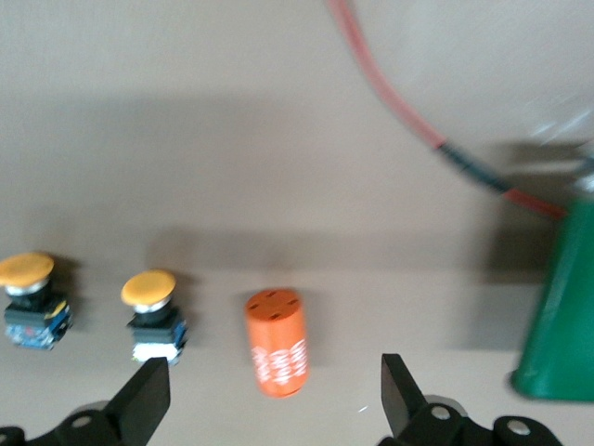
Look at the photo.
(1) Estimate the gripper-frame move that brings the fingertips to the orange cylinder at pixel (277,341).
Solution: 7 mm to the left / 35 mm down / 108 mm forward
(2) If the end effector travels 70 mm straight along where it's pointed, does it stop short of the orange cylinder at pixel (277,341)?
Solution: yes
